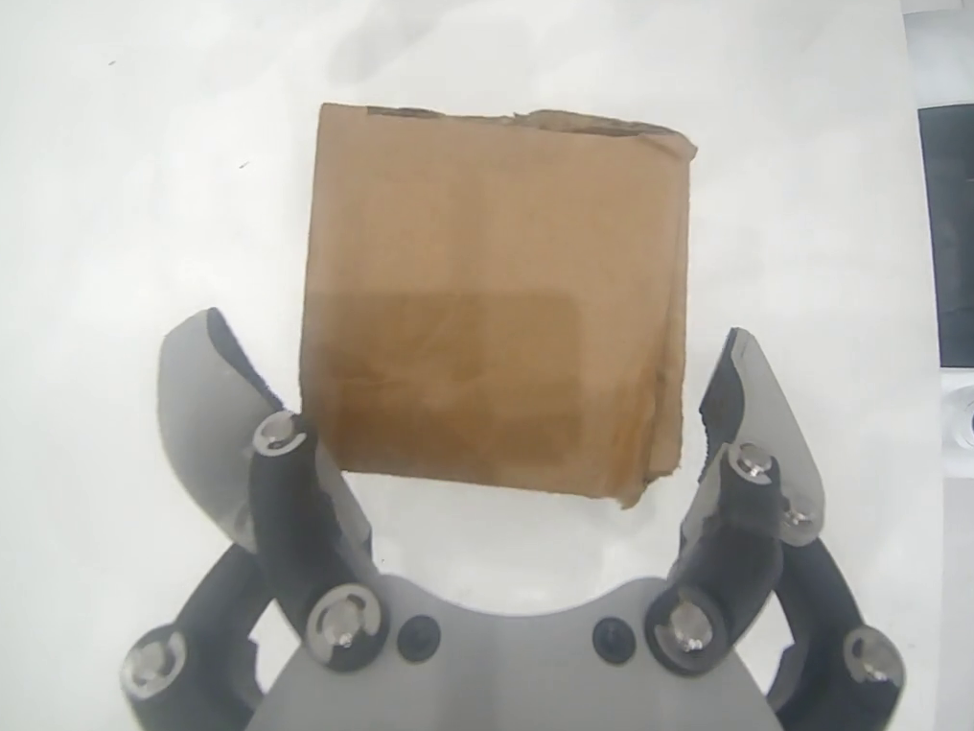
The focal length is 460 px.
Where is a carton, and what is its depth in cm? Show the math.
Position in the image: (495, 303)
Edge pixels: (304, 295), (685, 314)
Apparent span = √((685 - 304)² + (314 - 295)²) = 381 px
Real span ≈ 8.3 cm
Depth = focal length × real span / apparent span = 460 × 8.3 / 381 = 10.0 cm
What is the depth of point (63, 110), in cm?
18.6
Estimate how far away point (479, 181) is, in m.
0.098
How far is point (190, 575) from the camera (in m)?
0.186
